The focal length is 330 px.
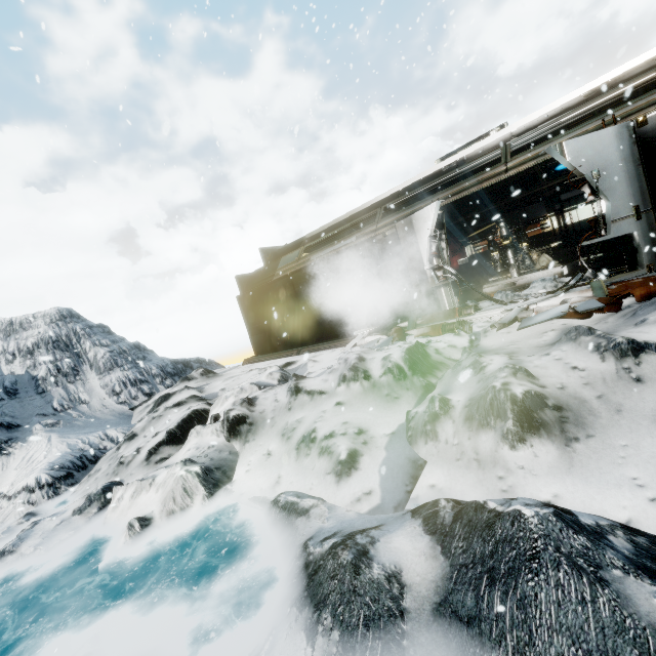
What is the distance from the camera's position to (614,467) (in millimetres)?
2912

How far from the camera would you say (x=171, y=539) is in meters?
4.67

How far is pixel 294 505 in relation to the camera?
406 centimetres

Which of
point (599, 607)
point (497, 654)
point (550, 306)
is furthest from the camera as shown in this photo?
point (550, 306)

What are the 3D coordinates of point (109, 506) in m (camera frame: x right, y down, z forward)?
(-3.90, 3.19, 5.85)

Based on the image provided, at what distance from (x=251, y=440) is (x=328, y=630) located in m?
3.84

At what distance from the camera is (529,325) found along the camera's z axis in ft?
18.8

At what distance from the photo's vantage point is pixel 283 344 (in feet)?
43.0

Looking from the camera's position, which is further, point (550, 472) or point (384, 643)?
point (550, 472)

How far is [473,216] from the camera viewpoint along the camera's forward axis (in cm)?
1427

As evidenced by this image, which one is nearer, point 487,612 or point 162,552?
point 487,612

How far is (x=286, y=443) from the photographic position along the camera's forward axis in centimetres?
542

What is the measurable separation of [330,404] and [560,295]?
193 inches

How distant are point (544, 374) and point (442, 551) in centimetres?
241

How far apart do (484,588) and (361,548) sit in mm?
973

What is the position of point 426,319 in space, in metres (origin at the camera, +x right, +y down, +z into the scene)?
(2.53, -0.22, 8.38)

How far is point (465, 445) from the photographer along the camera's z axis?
3.83 metres

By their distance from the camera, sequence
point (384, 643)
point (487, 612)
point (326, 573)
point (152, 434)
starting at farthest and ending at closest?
point (152, 434), point (326, 573), point (384, 643), point (487, 612)

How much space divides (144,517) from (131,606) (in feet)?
4.35

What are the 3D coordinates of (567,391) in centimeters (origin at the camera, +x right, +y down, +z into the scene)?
(263, 69, 361)

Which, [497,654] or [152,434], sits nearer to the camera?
[497,654]

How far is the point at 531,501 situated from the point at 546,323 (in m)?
4.63

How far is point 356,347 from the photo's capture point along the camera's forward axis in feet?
30.4
